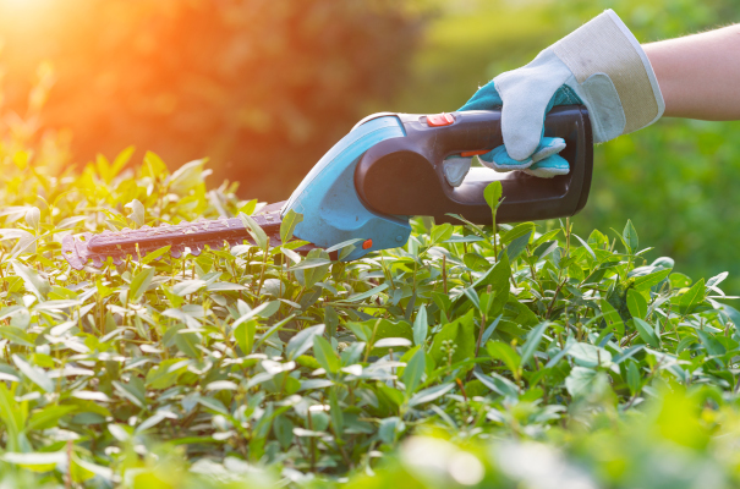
Camera-to-blue plastic housing range? Use a full sentence.
From the viewpoint of this photo, the blue plastic housing is 87.8 cm away.
Range to the black handle grip? Tell me briefly.
The depth of the black handle grip is 90.1 cm.
Would you say the glove cuff sits under 200 cm away from the camera? (yes/no)
Yes.
So how far away from us is the gardening glove at (573, 81) in this picture? Use a full sentence.
The gardening glove at (573, 81) is at a depth of 94.3 cm.
What's the depth of the green leaf at (455, 340) in this frame? Tell me briefly.
The depth of the green leaf at (455, 340) is 72.6 cm.
How far does the camera sit from the hedge trimmer at (382, 187)? Tell me briefly.
The hedge trimmer at (382, 187) sits 87.5 cm from the camera.
Depth of pixel (571, 160) from the viewer? Tell me briefly.
Along the camera's viewing axis, pixel (571, 160) is 93.9 cm out.
